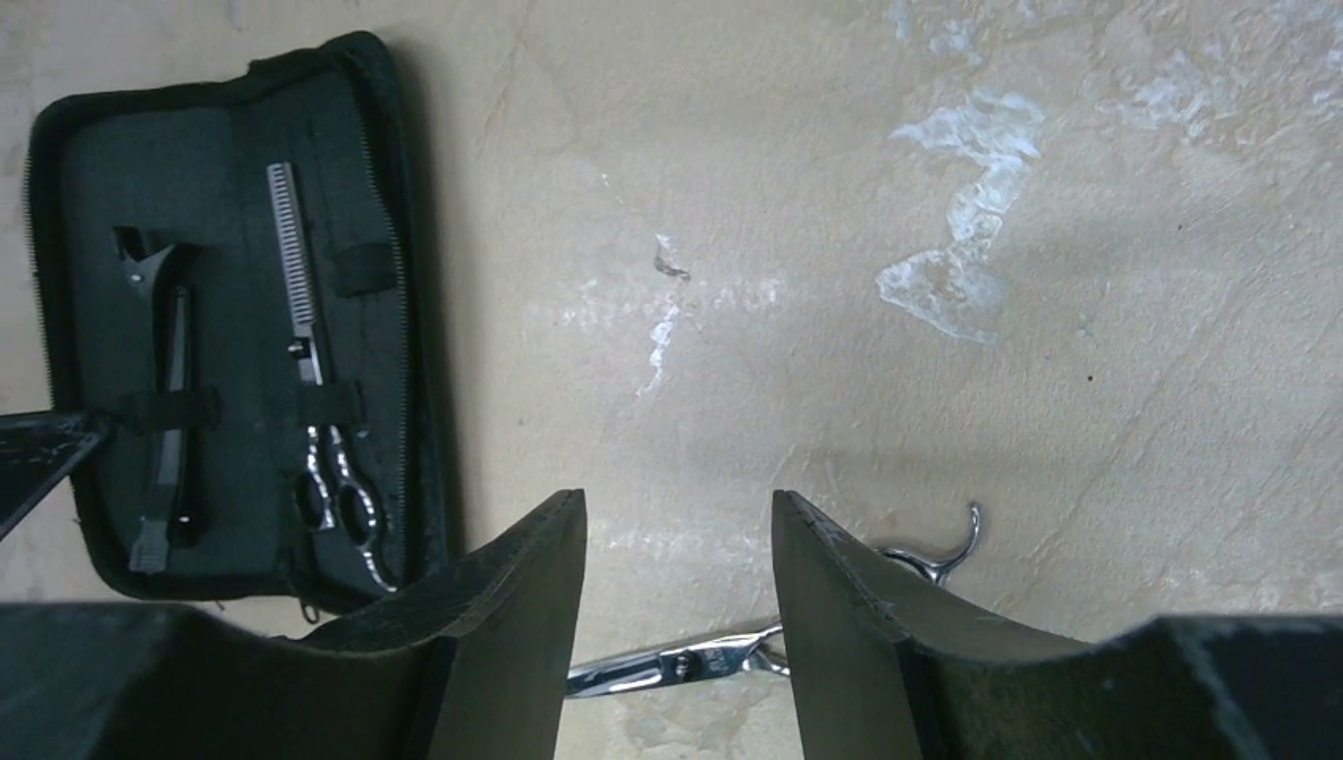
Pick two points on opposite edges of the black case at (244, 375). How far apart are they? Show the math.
True span ≈ 20.9 cm
Edges: (203, 83), (276, 594)
Span in the image = √((276 - 203)² + (594 - 83)²) = 516 px
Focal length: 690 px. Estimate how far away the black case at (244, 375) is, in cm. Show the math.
Depth = focal length · true span / span in the image = 690 · 20.9 / 516 = 27.9 cm
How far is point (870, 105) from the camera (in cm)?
17.3
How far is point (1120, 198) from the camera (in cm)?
15.2
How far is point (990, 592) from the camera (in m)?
0.174
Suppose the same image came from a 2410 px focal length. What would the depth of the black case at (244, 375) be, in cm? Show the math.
Depth = focal length · true span / span in the image = 2410 · 20.9 / 516 = 97.6 cm
